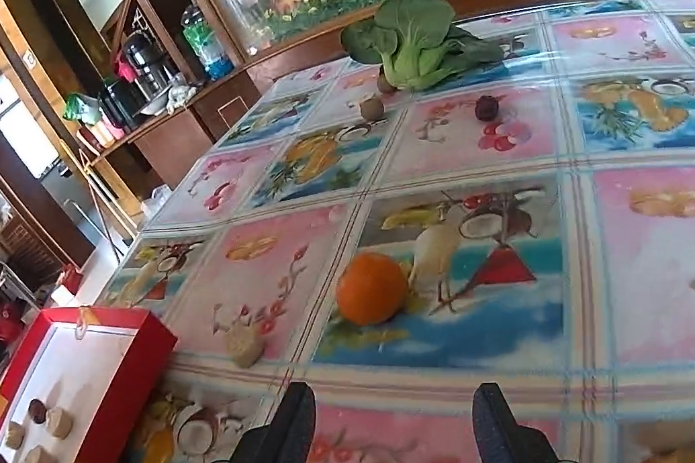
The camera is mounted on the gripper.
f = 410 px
Out of the leafy green vegetable at x=418, y=44 and the orange at x=370, y=292, the one further from the camera is the leafy green vegetable.
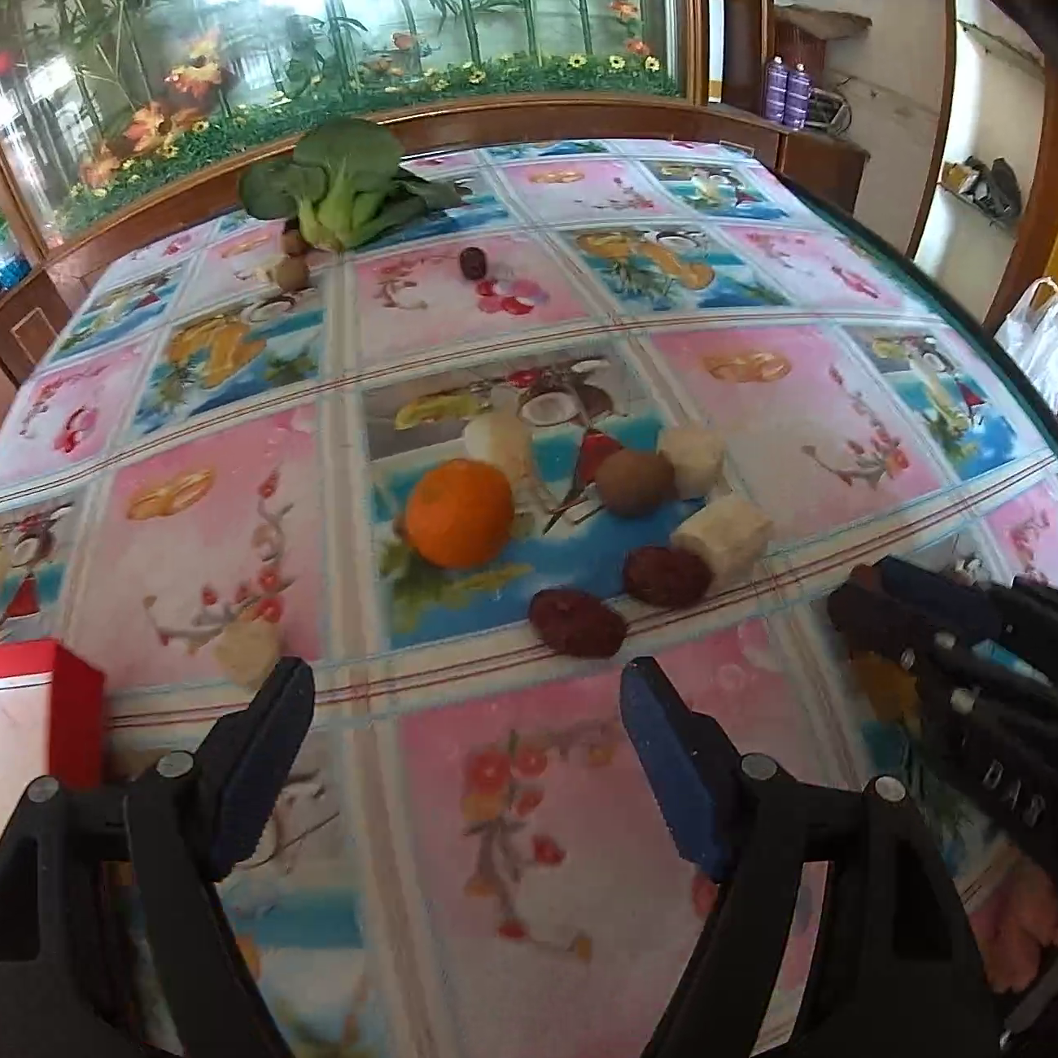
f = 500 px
Out of the leafy green vegetable at x=346, y=185 and the dark fruit at x=567, y=618, the one further from the camera is the leafy green vegetable.
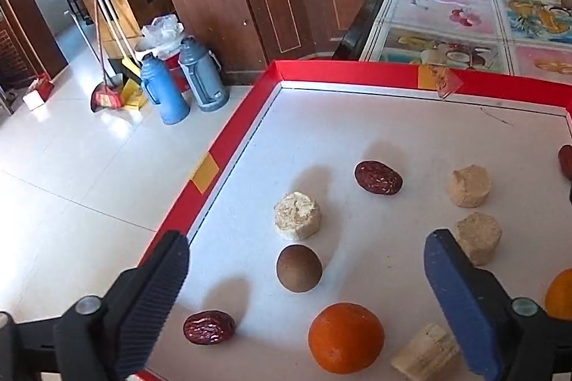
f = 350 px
Out of the small orange at x=345, y=334 and the red-rimmed white tray at x=310, y=120, the one further from the camera is the red-rimmed white tray.
